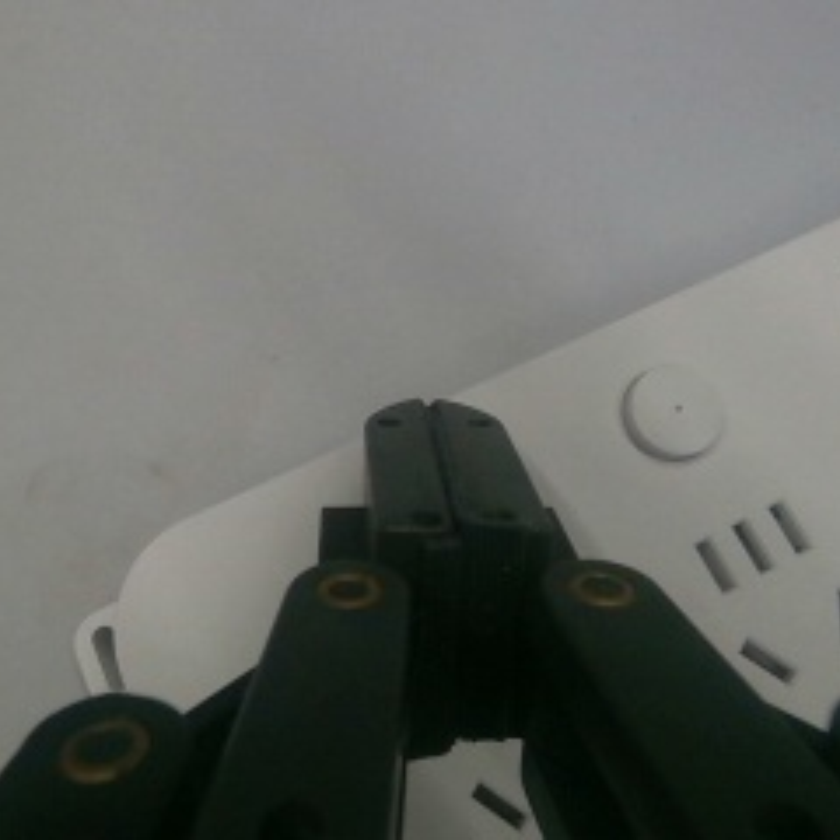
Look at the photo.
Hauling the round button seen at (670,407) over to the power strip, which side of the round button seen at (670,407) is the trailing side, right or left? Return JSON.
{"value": "left"}
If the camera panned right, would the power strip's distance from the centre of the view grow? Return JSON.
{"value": "no"}
